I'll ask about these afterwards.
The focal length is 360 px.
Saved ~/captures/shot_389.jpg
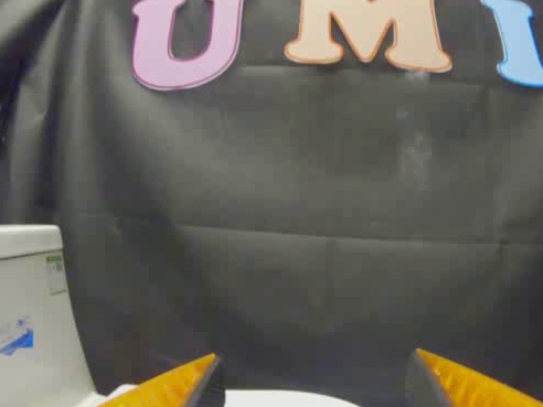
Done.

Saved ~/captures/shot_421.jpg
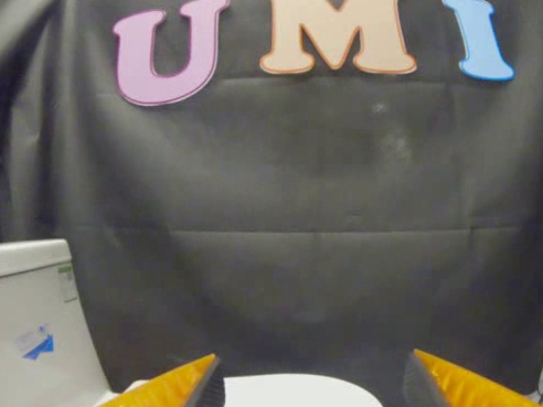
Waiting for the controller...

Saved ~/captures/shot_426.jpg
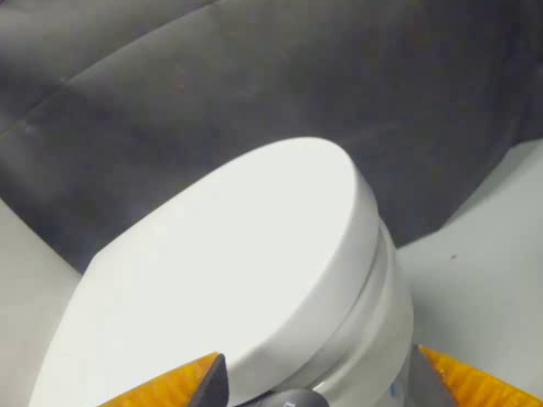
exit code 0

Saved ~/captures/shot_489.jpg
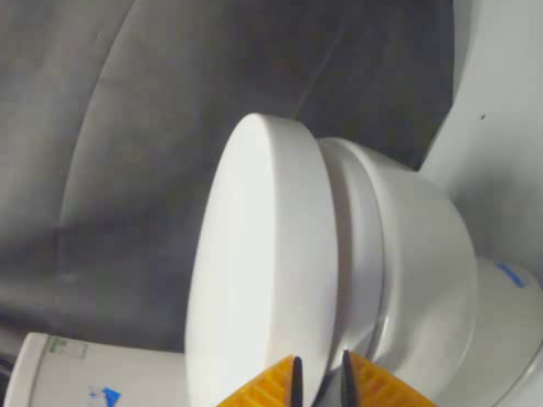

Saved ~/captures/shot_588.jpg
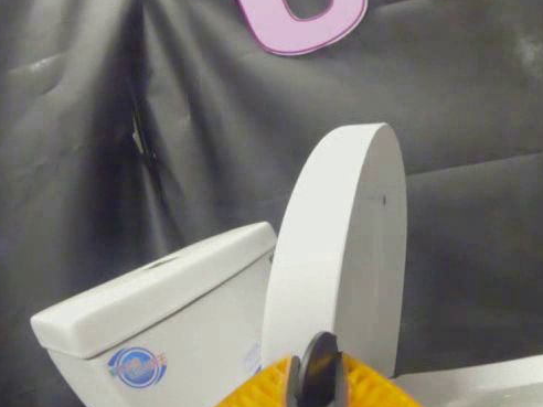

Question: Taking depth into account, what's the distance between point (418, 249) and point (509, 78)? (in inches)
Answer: 16.3 inches

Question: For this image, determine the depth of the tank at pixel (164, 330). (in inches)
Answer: 11.3 inches

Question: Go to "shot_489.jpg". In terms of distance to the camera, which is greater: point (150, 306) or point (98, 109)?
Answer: point (150, 306)

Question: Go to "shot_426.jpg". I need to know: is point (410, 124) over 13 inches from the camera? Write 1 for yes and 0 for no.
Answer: 1

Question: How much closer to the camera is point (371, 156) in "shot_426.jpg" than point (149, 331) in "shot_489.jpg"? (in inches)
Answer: 6.9 inches

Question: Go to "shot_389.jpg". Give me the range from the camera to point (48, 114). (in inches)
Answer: 29.3 inches

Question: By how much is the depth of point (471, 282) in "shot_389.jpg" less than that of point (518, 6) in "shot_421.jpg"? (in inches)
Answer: 4.6 inches

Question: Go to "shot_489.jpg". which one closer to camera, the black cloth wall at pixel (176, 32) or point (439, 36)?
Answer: the black cloth wall at pixel (176, 32)

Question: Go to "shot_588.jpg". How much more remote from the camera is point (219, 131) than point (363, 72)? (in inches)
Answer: 6.4 inches

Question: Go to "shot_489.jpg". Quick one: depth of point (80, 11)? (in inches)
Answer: 18.9 inches

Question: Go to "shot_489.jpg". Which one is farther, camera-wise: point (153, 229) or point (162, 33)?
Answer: point (153, 229)

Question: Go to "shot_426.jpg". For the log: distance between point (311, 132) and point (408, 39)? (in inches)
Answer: 10.6 inches

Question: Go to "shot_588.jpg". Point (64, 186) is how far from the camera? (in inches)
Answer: 22.7 inches

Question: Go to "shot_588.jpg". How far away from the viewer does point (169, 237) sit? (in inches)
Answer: 28.2 inches

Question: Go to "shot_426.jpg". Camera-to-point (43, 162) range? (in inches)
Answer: 27.5 inches

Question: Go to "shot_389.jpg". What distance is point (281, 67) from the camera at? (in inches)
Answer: 28.0 inches

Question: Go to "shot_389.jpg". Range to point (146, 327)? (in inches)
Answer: 28.8 inches

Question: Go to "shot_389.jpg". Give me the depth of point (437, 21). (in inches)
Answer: 26.3 inches

